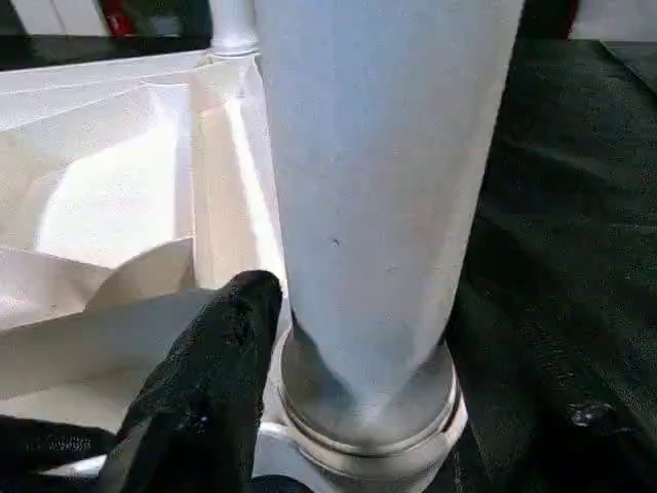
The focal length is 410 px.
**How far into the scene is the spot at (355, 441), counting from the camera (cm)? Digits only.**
10.0

